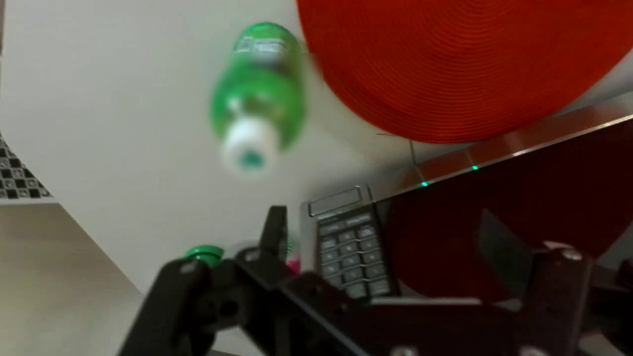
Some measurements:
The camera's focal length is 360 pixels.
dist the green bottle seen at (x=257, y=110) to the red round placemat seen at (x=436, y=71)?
24.1 centimetres

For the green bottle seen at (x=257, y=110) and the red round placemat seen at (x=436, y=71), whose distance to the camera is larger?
the red round placemat

